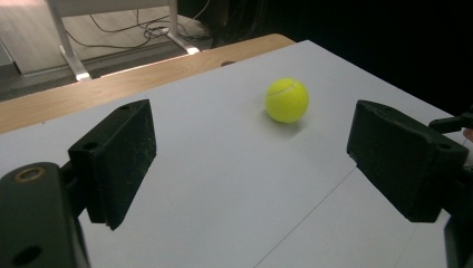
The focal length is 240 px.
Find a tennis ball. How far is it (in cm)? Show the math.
Position in the image: (287, 101)
Endpoints: (286, 77), (286, 123)
Span in the image = 123 - 77 = 46 px
True span ≈ 6.7 cm
Depth = focal length * true span / span in the image = 240 * 6.7 / 46 = 35.0 cm
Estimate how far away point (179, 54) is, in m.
1.83
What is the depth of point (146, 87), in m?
0.43
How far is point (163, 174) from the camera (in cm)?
27.8
